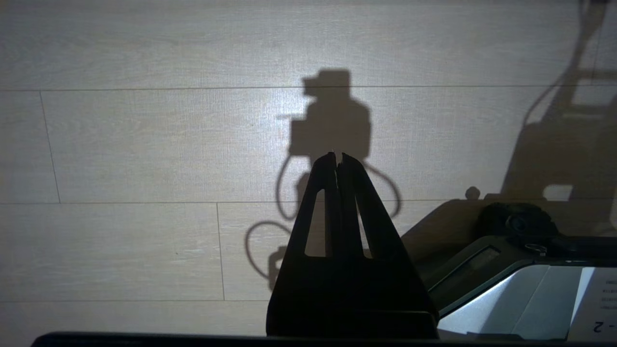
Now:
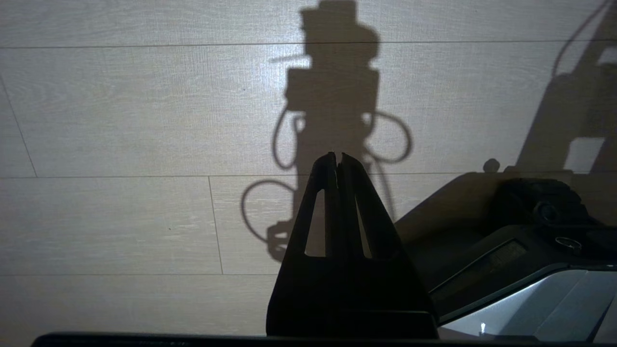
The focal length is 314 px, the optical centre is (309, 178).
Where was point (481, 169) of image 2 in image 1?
[463, 197]
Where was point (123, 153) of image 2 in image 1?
[140, 181]
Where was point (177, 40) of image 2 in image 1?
[197, 84]
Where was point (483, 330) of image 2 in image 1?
[467, 329]
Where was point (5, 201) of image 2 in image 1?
[26, 226]
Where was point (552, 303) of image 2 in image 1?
[525, 299]
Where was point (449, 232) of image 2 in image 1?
[439, 256]
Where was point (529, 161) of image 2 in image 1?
[509, 191]
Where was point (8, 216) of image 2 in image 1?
[27, 241]
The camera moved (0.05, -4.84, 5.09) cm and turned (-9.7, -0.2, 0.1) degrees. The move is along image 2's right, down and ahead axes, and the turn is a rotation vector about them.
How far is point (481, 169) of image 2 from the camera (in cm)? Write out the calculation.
Match in image 1: (463, 197)
Lens distortion: small
Without the rotation = (463, 197) rotated by (9.7, 0.2, -0.1) degrees = (465, 143)
Parallax in y = 143 - 169 = -26 px
Pixels from centre = 143 - 178 = -35 px
Depth = (focal length · move down - pixels from centre · move ahead) / parallax = (314 · (-4.84) - (-35) · 5.09) / (-26) = (-1519.76 - (-178.15)) / (-26) = -1341.61 / (-26) = 51.6 cm
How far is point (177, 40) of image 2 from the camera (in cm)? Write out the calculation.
Match in image 1: (197, 84)
Lens distortion: small
Without the rotation = (197, 84) rotated by (9.7, 0.2, -0.1) degrees = (190, 23)
Parallax in y = 23 - 40 = -17 px
Pixels from centre = 23 - 178 = -155 px
Depth = (focal length · move down - pixels from centre · move ahead) / parallax = (314 · (-4.84) - (-155) · 5.09) / (-17) = (-1519.76 - (-788.95)) / (-17) = -730.81 / (-17) = 43.0 cm
